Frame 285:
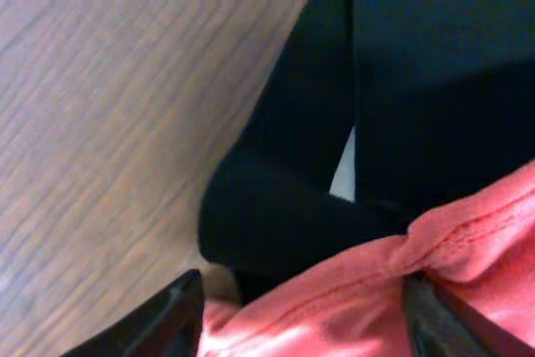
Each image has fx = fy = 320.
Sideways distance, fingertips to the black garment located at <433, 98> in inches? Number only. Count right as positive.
+1.8

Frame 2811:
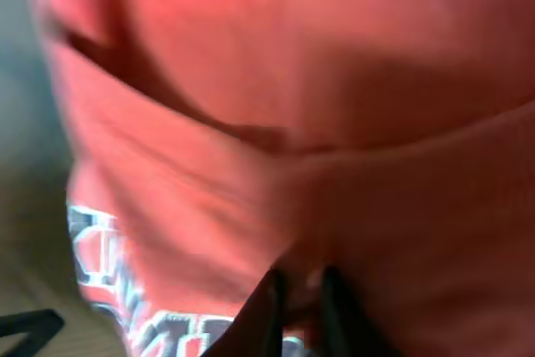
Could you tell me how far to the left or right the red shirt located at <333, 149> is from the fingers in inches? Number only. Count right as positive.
+0.4

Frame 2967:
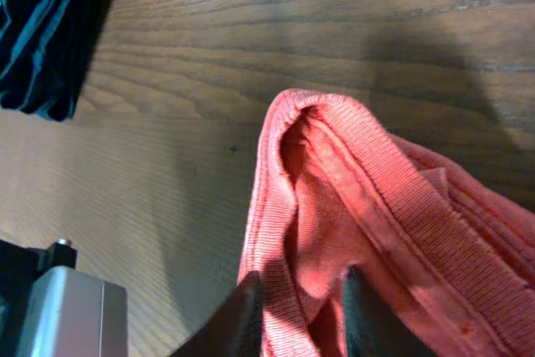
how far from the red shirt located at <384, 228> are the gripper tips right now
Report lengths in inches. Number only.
1.2

